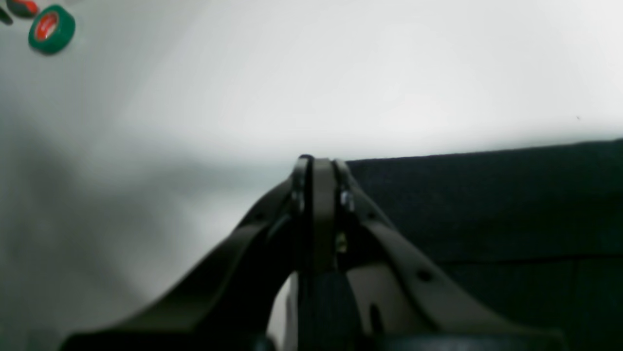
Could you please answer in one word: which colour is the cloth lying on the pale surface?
Black
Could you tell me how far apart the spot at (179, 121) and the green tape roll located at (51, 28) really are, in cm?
21.2
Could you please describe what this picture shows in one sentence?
A dark gripper reaches over a black cloth on a pale surface, with a small green and red round object near the top left corner.
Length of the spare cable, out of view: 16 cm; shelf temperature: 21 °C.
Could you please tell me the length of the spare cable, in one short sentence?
The spare cable is 16 cm long.
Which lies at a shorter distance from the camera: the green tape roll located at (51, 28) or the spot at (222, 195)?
spot at (222, 195)
